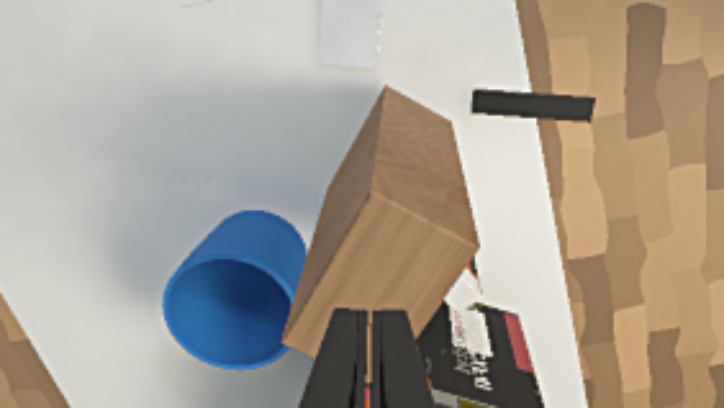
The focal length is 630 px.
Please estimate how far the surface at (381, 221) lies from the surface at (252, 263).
~5 inches

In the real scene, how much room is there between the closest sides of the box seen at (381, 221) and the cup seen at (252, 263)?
~1 inch

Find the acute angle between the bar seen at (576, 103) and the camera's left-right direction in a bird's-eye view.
~3 deg

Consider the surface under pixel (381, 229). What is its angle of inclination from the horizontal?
~0 deg

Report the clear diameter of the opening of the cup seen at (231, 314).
~3 inches

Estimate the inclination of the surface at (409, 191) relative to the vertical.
~0 deg

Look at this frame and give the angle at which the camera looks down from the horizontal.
~66 deg

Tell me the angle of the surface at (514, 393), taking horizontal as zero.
~90 deg

